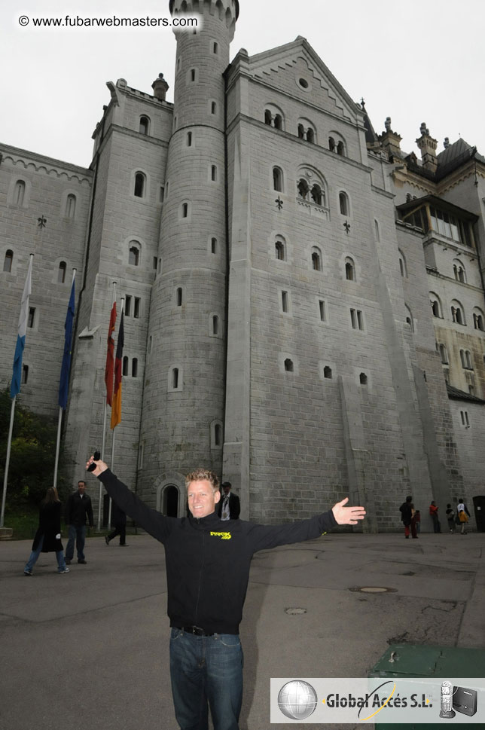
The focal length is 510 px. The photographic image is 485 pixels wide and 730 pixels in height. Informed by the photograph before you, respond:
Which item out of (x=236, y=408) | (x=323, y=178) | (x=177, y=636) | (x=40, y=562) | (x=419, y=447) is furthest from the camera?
(x=323, y=178)

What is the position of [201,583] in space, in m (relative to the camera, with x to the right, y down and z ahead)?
(-0.25, 1.33, 3.08)

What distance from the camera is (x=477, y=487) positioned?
3294 cm

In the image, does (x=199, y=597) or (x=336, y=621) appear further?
(x=336, y=621)

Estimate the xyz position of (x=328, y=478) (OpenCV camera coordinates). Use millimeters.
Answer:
(4228, 5576, 24844)

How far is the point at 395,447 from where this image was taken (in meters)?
27.7

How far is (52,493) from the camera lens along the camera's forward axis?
1021 centimetres

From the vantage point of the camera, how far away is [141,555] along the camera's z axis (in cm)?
1283

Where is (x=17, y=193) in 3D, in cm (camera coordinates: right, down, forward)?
(-1353, -1029, 3050)

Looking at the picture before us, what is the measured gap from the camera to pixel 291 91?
3359 centimetres

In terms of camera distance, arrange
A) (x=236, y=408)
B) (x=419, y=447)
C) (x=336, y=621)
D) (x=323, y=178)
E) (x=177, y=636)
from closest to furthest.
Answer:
1. (x=177, y=636)
2. (x=336, y=621)
3. (x=236, y=408)
4. (x=419, y=447)
5. (x=323, y=178)

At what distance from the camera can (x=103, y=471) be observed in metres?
3.49

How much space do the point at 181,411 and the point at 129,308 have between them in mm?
7003

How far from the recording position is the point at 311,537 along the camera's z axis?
3279mm

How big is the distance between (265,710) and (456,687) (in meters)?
2.25

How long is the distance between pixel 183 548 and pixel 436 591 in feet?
21.2

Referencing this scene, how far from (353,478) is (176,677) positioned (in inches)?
914

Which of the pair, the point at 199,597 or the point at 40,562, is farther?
the point at 40,562

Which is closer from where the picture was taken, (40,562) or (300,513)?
(40,562)

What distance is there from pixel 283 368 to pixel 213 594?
74.7ft

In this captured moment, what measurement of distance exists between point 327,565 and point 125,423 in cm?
1629

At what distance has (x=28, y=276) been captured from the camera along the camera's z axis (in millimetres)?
20156

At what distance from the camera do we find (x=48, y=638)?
18.8 feet
